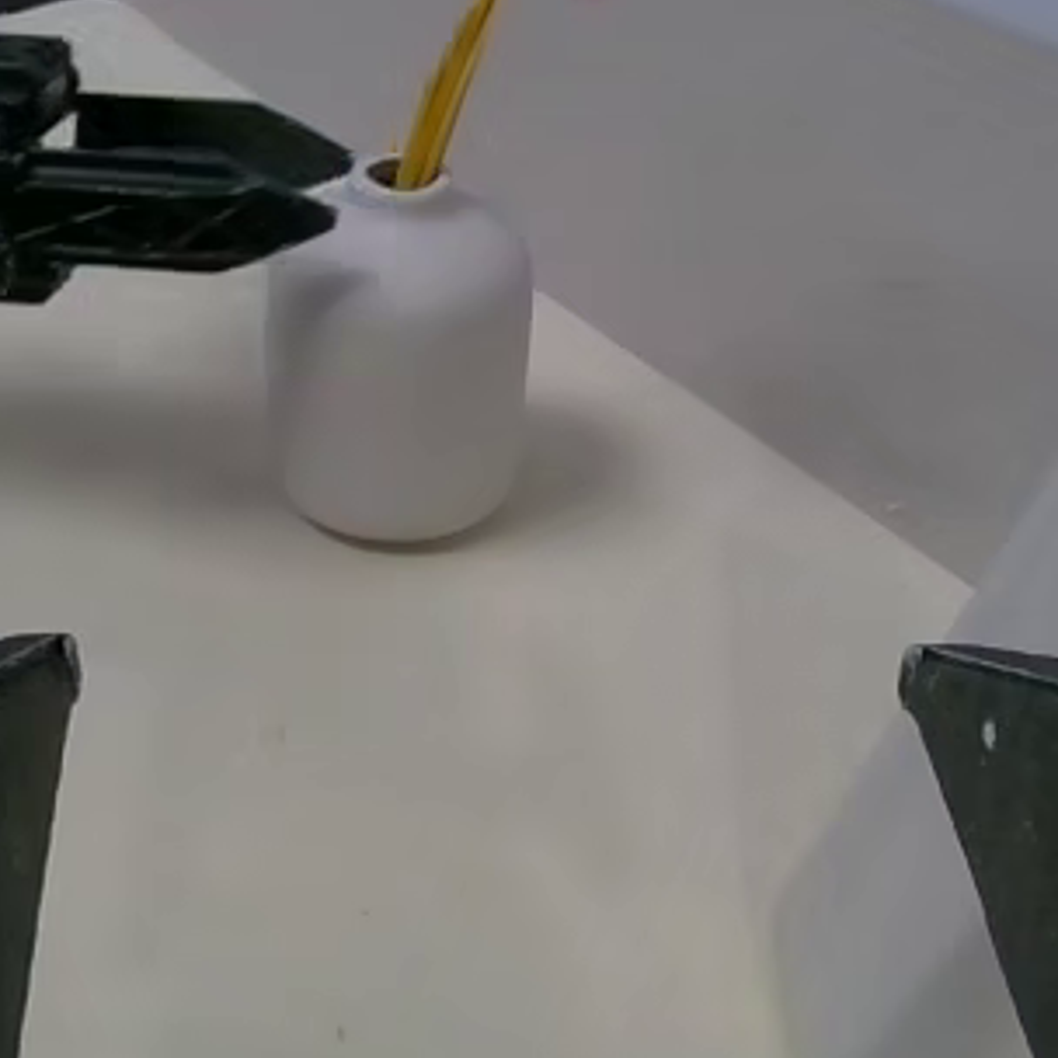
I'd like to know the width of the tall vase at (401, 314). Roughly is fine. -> 7 cm
